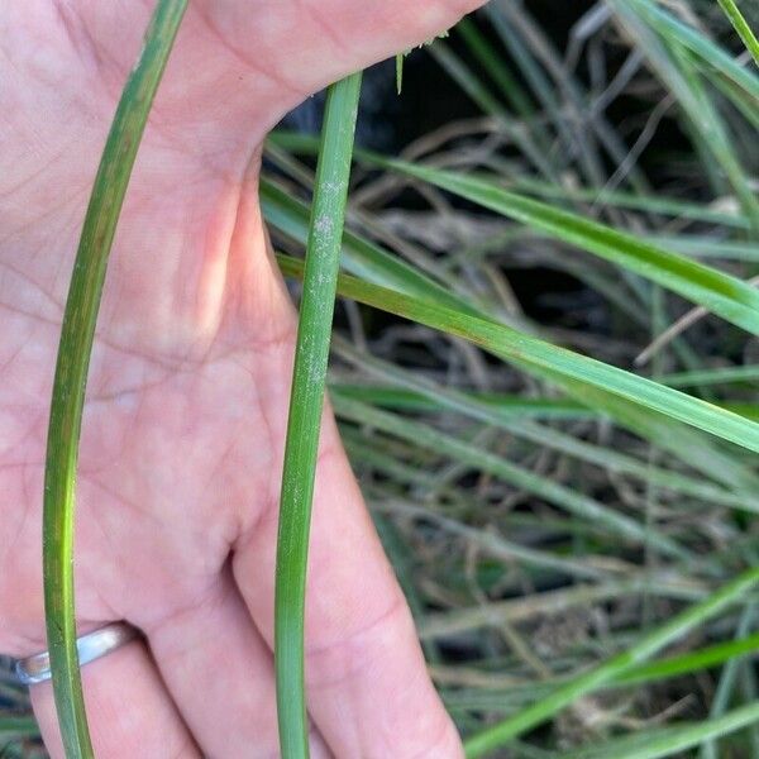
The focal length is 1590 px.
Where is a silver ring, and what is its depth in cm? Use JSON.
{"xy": [84, 648], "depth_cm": 26.3}
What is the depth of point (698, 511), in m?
0.320
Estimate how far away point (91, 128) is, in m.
0.237
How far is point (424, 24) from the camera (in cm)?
21.1
